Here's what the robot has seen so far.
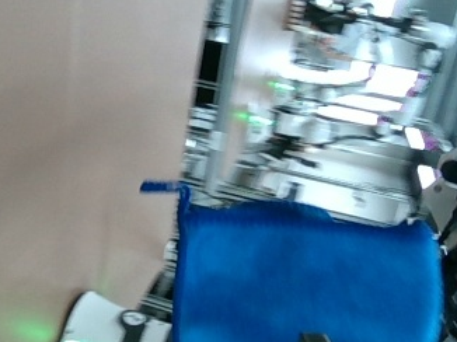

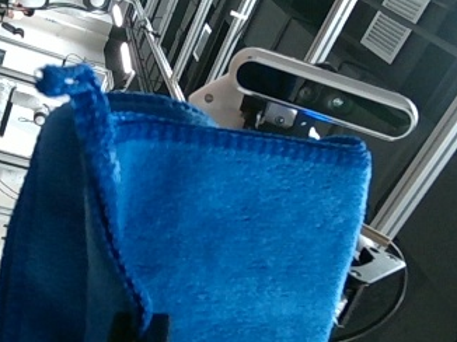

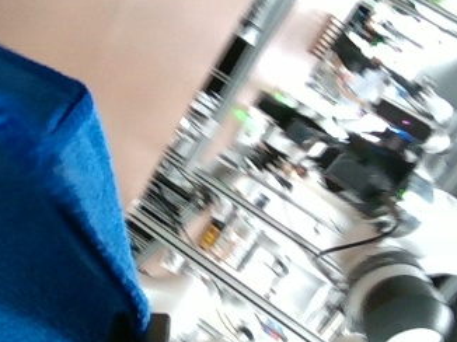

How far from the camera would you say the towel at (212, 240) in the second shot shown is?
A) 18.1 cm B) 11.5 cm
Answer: A) 18.1 cm
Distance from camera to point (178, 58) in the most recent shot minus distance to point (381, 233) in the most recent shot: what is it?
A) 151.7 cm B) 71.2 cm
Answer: B) 71.2 cm
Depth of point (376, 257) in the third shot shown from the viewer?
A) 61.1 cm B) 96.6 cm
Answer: A) 61.1 cm
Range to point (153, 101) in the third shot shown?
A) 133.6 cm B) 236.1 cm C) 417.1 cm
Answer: A) 133.6 cm
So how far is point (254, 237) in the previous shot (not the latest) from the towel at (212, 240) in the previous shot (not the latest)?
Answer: 1.5 cm.
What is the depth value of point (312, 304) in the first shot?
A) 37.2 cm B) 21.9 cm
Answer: B) 21.9 cm
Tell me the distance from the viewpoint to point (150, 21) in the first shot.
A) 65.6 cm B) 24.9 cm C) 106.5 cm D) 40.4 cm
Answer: C) 106.5 cm
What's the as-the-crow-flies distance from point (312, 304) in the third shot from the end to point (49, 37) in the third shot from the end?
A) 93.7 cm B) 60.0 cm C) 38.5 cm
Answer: B) 60.0 cm
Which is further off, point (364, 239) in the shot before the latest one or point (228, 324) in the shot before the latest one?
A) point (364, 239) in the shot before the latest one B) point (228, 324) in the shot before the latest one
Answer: A) point (364, 239) in the shot before the latest one
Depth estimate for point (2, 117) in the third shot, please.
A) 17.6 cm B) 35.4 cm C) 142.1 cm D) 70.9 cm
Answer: A) 17.6 cm
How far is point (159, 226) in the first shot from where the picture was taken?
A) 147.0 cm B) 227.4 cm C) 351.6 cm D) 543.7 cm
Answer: A) 147.0 cm
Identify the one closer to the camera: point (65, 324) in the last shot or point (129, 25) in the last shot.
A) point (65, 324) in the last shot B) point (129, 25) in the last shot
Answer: A) point (65, 324) in the last shot
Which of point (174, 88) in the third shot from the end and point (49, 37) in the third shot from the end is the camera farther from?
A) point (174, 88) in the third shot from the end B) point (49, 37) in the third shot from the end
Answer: A) point (174, 88) in the third shot from the end
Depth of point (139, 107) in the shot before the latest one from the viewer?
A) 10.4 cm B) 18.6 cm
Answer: B) 18.6 cm
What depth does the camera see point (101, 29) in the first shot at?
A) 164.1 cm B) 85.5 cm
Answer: B) 85.5 cm
